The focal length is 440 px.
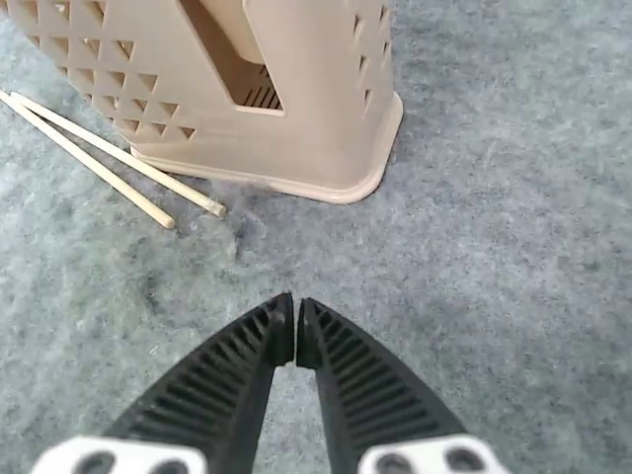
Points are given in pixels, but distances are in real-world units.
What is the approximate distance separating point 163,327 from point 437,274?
0.394ft

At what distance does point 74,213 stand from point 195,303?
0.095 m

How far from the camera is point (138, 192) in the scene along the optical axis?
9.28 inches

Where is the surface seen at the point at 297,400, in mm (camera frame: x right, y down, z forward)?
(-11, 62, 170)

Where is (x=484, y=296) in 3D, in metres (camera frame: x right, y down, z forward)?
(0.062, 0.023, 0.175)

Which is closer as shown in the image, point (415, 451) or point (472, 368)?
point (415, 451)

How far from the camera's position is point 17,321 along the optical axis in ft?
0.694

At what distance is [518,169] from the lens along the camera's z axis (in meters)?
0.198

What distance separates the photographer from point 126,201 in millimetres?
234

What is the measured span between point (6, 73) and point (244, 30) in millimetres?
261

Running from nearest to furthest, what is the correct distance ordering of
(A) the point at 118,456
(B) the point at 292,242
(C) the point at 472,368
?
(A) the point at 118,456 → (C) the point at 472,368 → (B) the point at 292,242

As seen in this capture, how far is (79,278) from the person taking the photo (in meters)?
0.216

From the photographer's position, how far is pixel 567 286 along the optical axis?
171mm

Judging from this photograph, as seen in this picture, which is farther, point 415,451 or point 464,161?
point 464,161

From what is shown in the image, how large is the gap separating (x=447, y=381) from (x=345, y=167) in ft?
0.312

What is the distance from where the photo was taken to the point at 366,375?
0.322ft

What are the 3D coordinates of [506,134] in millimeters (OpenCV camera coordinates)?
(83, -48, 208)

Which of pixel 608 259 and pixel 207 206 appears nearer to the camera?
pixel 608 259

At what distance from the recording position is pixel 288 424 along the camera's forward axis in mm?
167

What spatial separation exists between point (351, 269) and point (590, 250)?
0.310 feet

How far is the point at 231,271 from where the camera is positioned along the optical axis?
20.2cm

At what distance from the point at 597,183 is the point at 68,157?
274mm

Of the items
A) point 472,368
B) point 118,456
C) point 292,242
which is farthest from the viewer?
point 292,242
